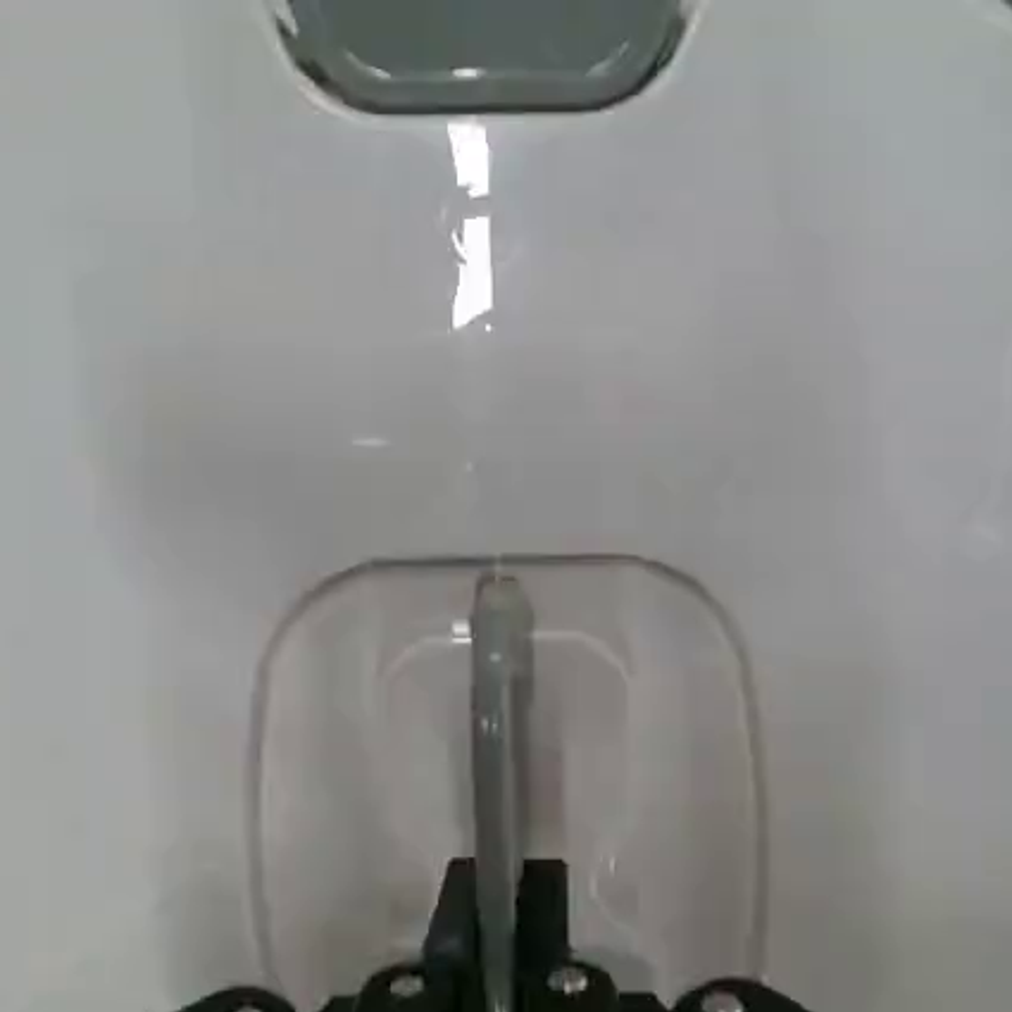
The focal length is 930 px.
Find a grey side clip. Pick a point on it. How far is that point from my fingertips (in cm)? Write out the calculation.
Where the fingertips would meet: at (514, 898), depth ~ 15.6 cm
Grey side clip: at (486, 46), depth ~ 14.6 cm
Ahead = object depth - fingertip depth = 14.6 - 15.6 = -1.0 cm
Right of the fingertips ~ -0.4 cm
Down from the fingertips ~ -13.9 cm
Total distance = sqrt(ahead**2 + right**2 + down**2) = sqrt((-1.0)**2 + (-0.4)**2 + (-13.9)**2) = 13.9 cm
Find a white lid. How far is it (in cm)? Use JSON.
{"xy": [896, 475], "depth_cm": 16.0}
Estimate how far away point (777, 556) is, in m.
0.163
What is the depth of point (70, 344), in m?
0.153
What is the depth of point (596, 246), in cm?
15.2
